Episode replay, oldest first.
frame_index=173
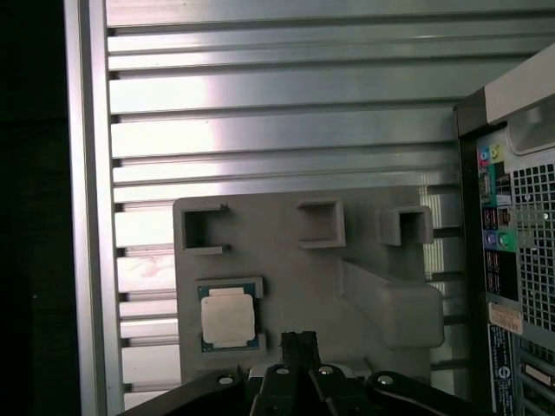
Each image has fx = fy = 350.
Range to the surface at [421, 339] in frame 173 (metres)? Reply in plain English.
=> The surface at [421, 339] in frame 173 has a depth from the camera of 0.161 m.
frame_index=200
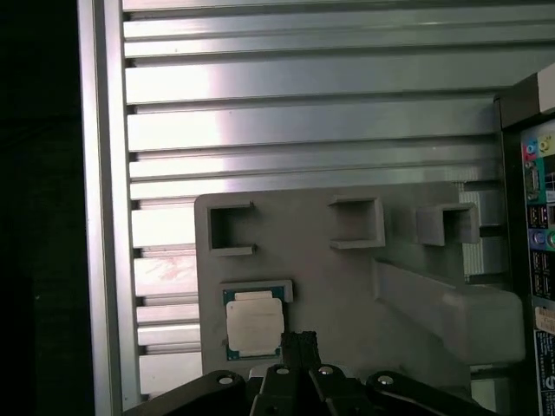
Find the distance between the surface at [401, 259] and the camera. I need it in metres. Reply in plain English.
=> The distance from the camera to the surface at [401, 259] comes out to 0.281 m.
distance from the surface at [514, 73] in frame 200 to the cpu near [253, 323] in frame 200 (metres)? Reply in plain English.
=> The straight-line distance between the surface at [514, 73] in frame 200 and the cpu near [253, 323] in frame 200 is 0.303 m.
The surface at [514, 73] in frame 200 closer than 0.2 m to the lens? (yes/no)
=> No.
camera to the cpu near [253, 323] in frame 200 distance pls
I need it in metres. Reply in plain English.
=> The cpu near [253, 323] in frame 200 appears at a camera distance of 0.260 m.
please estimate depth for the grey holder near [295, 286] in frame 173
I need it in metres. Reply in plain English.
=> The distance from the camera to the grey holder near [295, 286] in frame 173 is 0.299 m.
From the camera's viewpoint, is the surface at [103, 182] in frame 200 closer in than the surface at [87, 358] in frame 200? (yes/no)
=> Yes.
